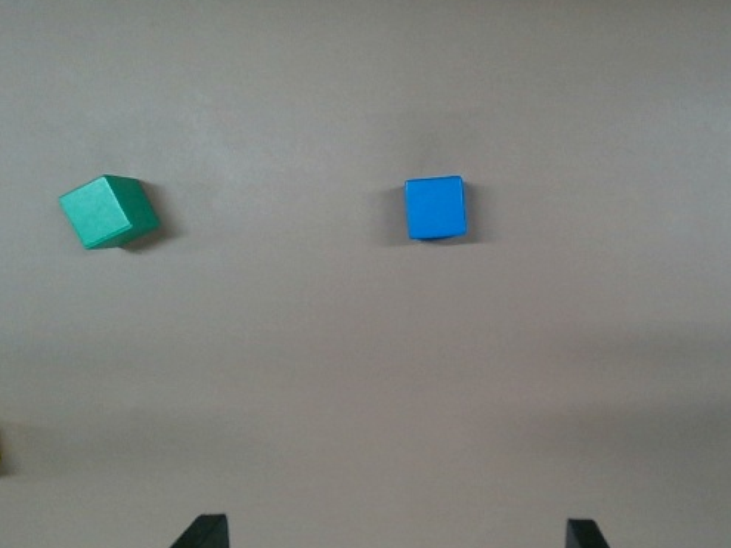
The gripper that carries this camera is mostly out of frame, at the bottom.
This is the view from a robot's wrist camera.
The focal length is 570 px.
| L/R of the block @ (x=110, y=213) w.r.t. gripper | left |
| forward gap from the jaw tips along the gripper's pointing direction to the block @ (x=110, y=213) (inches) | 13.2 |
